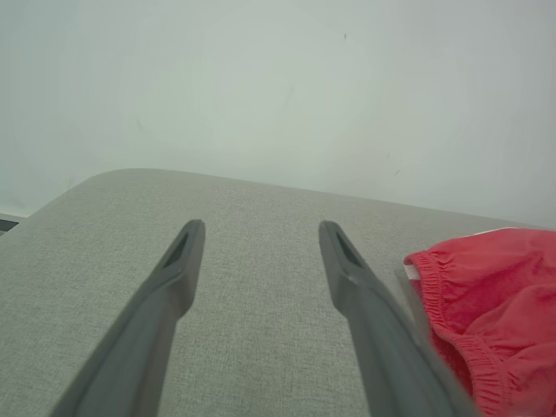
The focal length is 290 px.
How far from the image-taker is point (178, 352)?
0.670 ft

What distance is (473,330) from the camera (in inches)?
9.01

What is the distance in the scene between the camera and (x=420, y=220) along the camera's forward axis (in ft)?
1.435

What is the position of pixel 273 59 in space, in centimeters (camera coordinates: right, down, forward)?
(-0.9, -29.1, 55.2)

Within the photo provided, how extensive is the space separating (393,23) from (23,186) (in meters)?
0.941

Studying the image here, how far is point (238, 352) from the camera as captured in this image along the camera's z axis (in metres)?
0.211

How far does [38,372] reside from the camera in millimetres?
177

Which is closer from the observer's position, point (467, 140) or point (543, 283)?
point (543, 283)

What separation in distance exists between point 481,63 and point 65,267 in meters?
0.739

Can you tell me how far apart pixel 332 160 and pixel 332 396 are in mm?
515

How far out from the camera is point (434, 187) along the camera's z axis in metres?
0.677

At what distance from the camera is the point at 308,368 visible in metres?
0.209

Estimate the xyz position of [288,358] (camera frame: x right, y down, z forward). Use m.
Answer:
(0.007, 0.110, 0.213)

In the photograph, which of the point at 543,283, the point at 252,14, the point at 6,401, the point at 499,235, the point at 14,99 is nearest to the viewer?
the point at 6,401

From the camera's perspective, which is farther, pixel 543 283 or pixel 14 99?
pixel 14 99

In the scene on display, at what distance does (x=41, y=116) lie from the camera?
23.74 inches

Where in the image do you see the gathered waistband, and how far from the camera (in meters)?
(433, 292), 0.260 meters

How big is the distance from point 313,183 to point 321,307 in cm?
44.5
